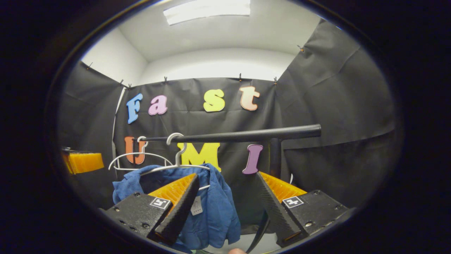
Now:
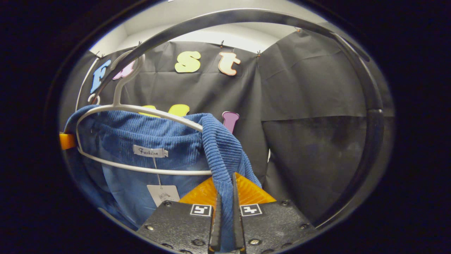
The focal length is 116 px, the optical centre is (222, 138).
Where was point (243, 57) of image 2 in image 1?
[262, 88]
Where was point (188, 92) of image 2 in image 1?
[218, 130]
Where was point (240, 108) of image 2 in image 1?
[263, 140]
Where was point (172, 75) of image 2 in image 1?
[202, 114]
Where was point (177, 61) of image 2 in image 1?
[204, 100]
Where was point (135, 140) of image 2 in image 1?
hidden
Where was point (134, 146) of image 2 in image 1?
hidden
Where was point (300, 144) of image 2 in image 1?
[313, 170]
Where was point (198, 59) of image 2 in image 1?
[222, 97]
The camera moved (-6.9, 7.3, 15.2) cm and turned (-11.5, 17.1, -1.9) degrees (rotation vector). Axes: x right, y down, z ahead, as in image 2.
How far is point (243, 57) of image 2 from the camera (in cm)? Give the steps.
Match in image 1: (262, 88)
Lens distortion: too large to triangulate
Depth by eye ≈ 75.7 cm
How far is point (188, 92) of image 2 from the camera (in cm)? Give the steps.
Match in image 1: (218, 130)
Lens distortion: too large to triangulate
Depth by eye ≈ 63.5 cm
